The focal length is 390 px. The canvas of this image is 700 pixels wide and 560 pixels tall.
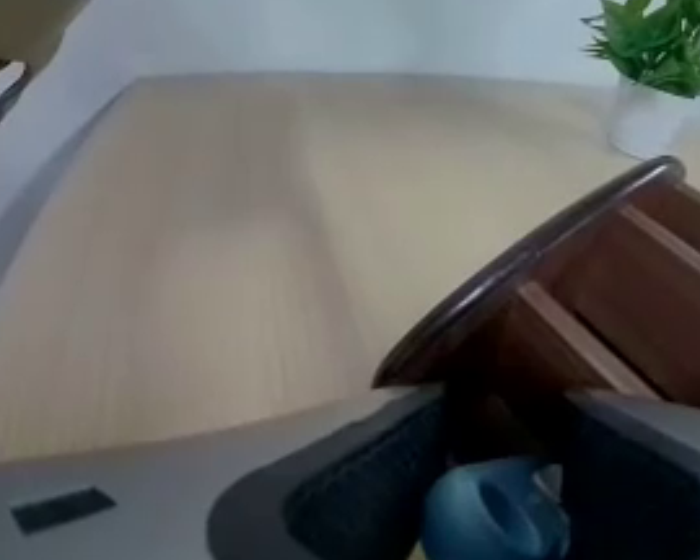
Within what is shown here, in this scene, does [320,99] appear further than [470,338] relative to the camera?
Yes

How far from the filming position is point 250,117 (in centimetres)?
41.9

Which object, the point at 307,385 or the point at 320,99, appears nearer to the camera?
the point at 307,385

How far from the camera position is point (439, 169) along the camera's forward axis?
1.130 feet

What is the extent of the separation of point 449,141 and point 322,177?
14.8cm

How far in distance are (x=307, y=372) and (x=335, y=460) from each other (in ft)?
0.413

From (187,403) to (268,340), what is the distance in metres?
0.050

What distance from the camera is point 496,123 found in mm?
427

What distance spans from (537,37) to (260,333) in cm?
63.4

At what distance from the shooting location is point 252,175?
1.097ft

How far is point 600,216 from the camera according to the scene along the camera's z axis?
10.8 centimetres

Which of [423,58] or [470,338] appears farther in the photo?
[423,58]

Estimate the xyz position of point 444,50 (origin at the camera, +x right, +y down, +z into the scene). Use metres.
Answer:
(0.129, -0.361, 0.544)

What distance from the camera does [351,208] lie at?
0.301 meters

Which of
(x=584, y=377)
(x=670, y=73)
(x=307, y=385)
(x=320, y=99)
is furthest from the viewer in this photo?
(x=320, y=99)

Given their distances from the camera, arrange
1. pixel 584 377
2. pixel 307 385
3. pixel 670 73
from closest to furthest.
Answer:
1. pixel 584 377
2. pixel 307 385
3. pixel 670 73

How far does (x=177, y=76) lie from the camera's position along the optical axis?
51.9 cm

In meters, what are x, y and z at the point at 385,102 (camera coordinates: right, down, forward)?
(0.034, -0.219, 0.466)

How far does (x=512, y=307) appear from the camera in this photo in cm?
11.5

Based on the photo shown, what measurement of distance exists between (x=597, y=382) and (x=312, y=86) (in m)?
0.505

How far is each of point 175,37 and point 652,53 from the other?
0.616m

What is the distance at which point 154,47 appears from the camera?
0.507 meters

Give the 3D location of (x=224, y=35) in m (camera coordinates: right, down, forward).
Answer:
(-0.196, -0.321, 0.504)
